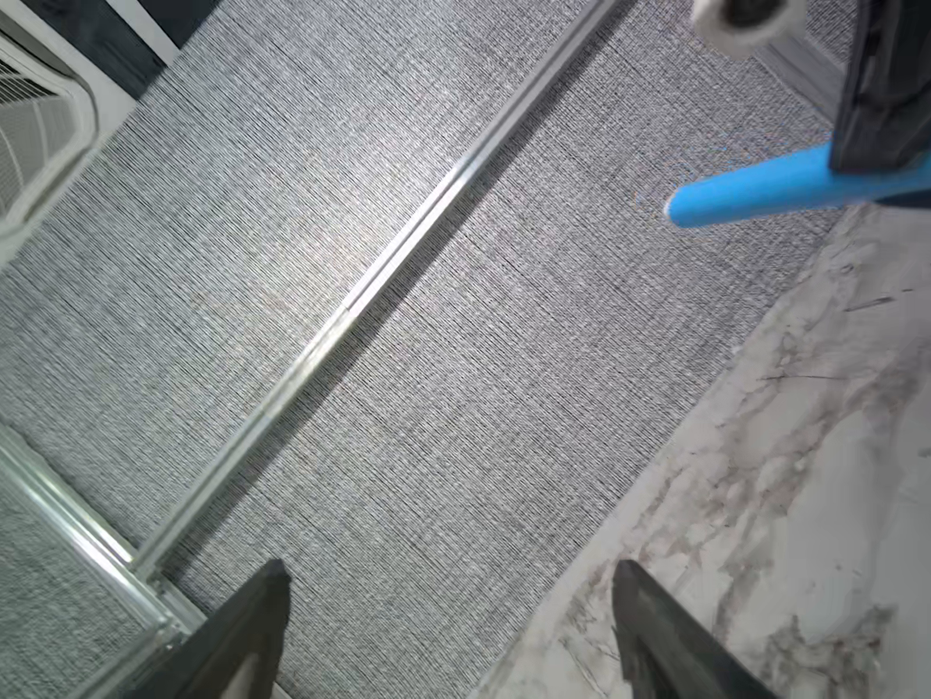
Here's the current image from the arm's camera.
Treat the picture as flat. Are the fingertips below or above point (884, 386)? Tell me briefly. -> The fingertips appear below point (884, 386) in the picture.
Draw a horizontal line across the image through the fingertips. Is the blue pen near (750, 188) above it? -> Yes.
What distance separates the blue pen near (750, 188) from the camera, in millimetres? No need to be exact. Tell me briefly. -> Somewhere near 123 millimetres.
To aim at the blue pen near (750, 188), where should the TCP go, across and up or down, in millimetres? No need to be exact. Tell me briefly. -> Go 96 millimetres right and 77 millimetres up.
